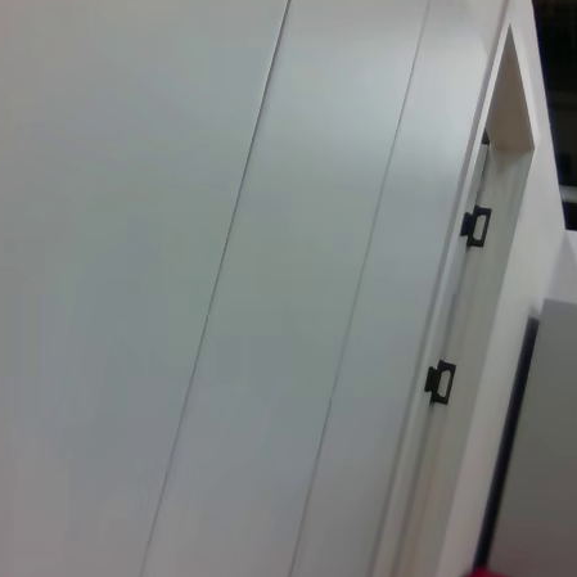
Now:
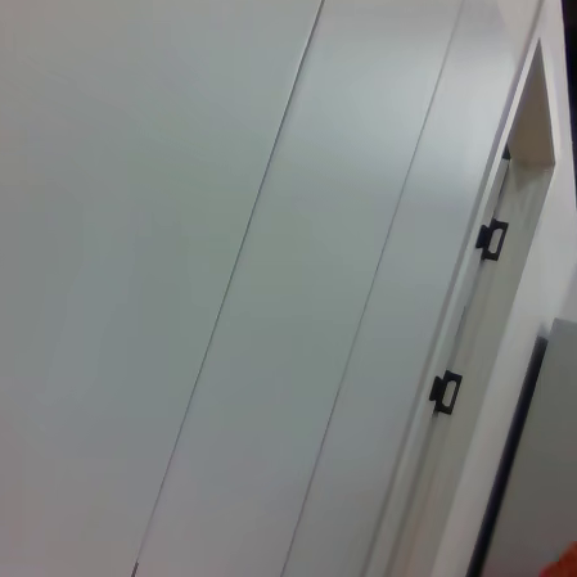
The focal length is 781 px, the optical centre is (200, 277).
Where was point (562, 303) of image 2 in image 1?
[550, 283]
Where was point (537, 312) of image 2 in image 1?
[526, 294]
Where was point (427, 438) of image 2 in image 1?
[425, 429]
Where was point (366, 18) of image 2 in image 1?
[334, 17]
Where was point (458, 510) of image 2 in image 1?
[461, 498]
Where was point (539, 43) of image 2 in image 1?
[509, 28]
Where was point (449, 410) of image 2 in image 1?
[445, 400]
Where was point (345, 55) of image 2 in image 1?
[315, 56]
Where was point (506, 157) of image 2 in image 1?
[485, 142]
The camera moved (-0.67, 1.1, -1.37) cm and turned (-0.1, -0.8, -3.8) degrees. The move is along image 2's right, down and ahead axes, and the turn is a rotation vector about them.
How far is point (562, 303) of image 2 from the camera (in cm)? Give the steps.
Same point in image 1: (550, 283)
Lens distortion: small
Without the rotation = (550, 283) rotated by (0.1, 0.8, 3.8) degrees = (562, 305)
Shift in y = 305 - 303 = 2 px, too small to triangulate
Depth ≈ 338.5 cm
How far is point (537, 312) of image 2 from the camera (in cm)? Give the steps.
Same point in image 1: (526, 294)
Lens distortion: small
Without the rotation = (526, 294) rotated by (0.1, 0.8, 3.8) degrees = (537, 315)
Shift in y = 315 - 312 = 3 px, too small to triangulate
Depth ≈ 280.6 cm
